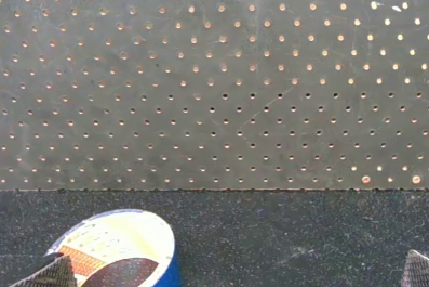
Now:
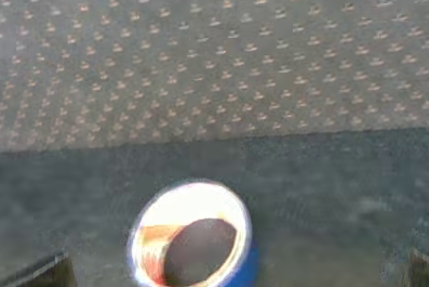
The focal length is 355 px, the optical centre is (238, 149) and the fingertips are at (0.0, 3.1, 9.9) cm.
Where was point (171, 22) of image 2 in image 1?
[130, 65]
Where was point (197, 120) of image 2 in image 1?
[139, 168]
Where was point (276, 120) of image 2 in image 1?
[215, 174]
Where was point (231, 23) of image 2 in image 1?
[182, 72]
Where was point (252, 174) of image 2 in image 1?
[186, 222]
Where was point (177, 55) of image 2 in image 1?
[131, 98]
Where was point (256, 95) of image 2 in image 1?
[198, 146]
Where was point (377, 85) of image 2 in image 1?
[307, 144]
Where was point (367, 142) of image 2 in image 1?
[300, 200]
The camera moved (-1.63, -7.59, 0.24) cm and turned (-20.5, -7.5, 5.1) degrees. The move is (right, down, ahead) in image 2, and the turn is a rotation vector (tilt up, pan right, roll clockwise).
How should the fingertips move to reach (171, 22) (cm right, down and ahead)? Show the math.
In image 1: (130, 65)
Lens distortion: small
With the camera's turn undone = (130, 65) rotated by (20.5, 7.5, -5.1) degrees = (152, -73)
Parallax in y = -73 - 22 = -95 px
Pixels from centre = -73 - 149 = -222 px
Depth = (focal length · move down - pixels from centre · move ahead) / parallax = (355 · (-7.59) - (-222) · 0.24) / (-95) = (-2694.45 - (-53.28)) / (-95) = -2641.17 / (-95) = 27.8 cm
Right of the camera = (x - centre x) · depth / focal length = (171 - 238) · 27.8 / 355 = -5.2 cm
Down from the camera = (y - centre y) · depth / focal length = (22 - 149) · 27.8 / 355 = -9.9 cm
Offset = (right, down, depth) - fingertips = (-5.2, -9.9, 27.8) - (0.0, 3.1, 9.9) = (-5.2, -13.0, 17.9) cm
If I closed now, would that point be between the fingertips? no
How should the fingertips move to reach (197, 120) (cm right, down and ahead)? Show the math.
In image 1: (139, 168)
Lens distortion: small
With the camera's turn undone = (139, 168) rotated by (20.5, 7.5, -5.1) degrees = (181, 46)
Parallax in y = 46 - 120 = -74 px
Pixels from centre = 46 - 149 = -103 px
Depth = (focal length · move down - pixels from centre · move ahead) / parallax = (355 · (-7.59) - (-103) · 0.24) / (-74) = (-2694.45 - (-24.72)) / (-74) = -2669.73 / (-74) = 36.1 cm
Right of the camera = (x - centre x) · depth / focal length = (197 - 238) · 36.1 / 355 = -4.2 cm
Down from the camera = (y - centre y) · depth / focal length = (120 - 149) · 36.1 / 355 = -2.9 cm
Offset = (right, down, depth) - fingertips = (-4.2, -2.9, 36.1) - (0.0, 3.1, 9.9) = (-4.2, -6.0, 26.2) cm
If I closed now, would that point be between the fingertips? no
